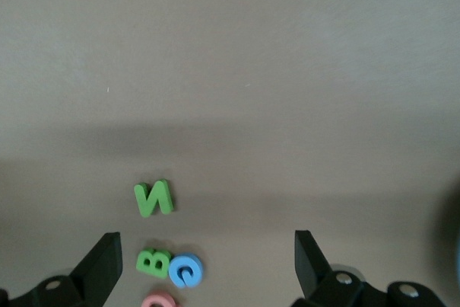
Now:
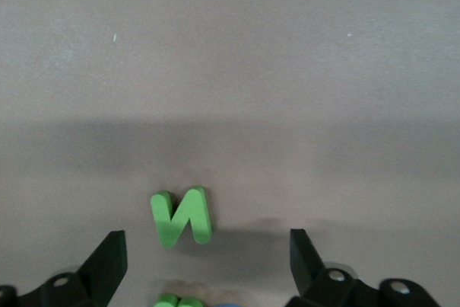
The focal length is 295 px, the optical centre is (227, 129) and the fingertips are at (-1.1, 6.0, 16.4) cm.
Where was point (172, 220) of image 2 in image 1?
[148, 200]
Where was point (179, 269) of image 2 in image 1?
[153, 231]
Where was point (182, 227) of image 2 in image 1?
[153, 204]
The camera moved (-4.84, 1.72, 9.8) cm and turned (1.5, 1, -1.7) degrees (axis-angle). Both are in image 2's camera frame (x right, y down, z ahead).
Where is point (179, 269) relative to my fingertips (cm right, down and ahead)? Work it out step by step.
Same point in image 1: (153, 231)
Lens distortion: small
Without the rotation = (153, 231) rotated by (-1.5, -1, 1.7) degrees = (144, 238)
Disparity in x = 144 - 179 = -35 px
Pixels from centre = 144 - 227 = -83 px
Depth = (focal length × move right - pixels from centre × move ahead) / disparity = (295 × (-4.84) - (-83) × 9.8) / (-35) = (-1427.8 - (-813.4)) / (-35) = -614.4 / (-35) = 17.6 cm
Right of the camera = (x - centre x) × depth / focal length = (179 - 227) × 17.6 / 295 = -2.9 cm
Down from the camera = (y - centre y) × depth / focal length = (269 - 129) × 17.6 / 295 = 8.4 cm
Offset = (right, down, depth) - fingertips = (-2.9, 8.4, 17.6) - (-1.1, 6.0, 16.4) = (-1.8, 2.4, 1.2) cm
Would the fingertips close on that exact spot? no
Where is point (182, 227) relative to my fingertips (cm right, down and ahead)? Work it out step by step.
Same point in image 1: (153, 204)
Lens distortion: small
Without the rotation = (153, 204) rotated by (-1.5, -1, 1.7) degrees = (145, 210)
Disparity in x = 145 - 182 = -37 px
Pixels from centre = 145 - 227 = -82 px
Depth = (focal length × move right - pixels from centre × move ahead) / disparity = (295 × (-4.84) - (-82) × 9.8) / (-37) = (-1427.8 - (-803.6)) / (-37) = -624.2 / (-37) = 16.9 cm
Right of the camera = (x - centre x) × depth / focal length = (182 - 227) × 16.9 / 295 = -2.6 cm
Down from the camera = (y - centre y) × depth / focal length = (227 - 129) × 16.9 / 295 = 5.6 cm
Offset = (right, down, depth) - fingertips = (-2.6, 5.6, 16.9) - (-1.1, 6.0, 16.4) = (-1.5, -0.4, 0.5) cm
Would the fingertips close on that exact spot? maybe
